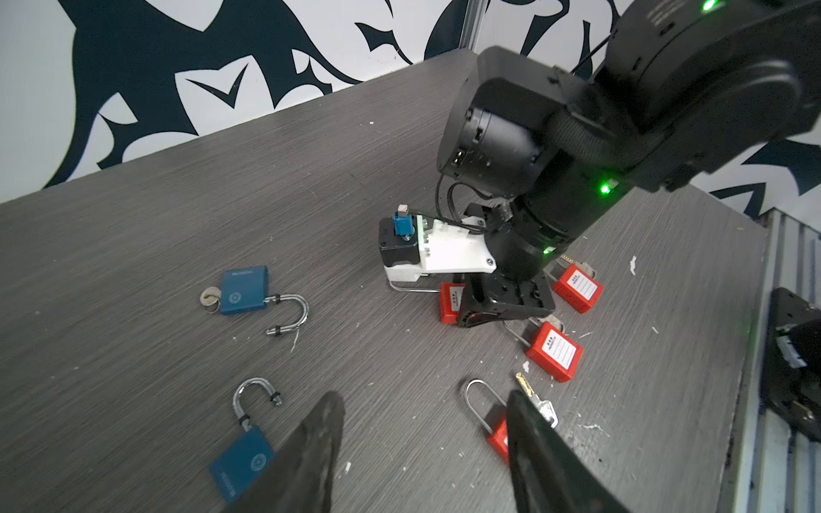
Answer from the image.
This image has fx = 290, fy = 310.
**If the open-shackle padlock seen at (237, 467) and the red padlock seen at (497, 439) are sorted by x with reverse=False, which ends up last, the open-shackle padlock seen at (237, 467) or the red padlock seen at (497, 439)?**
The red padlock.

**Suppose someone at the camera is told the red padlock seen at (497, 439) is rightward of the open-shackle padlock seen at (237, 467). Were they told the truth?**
Yes.

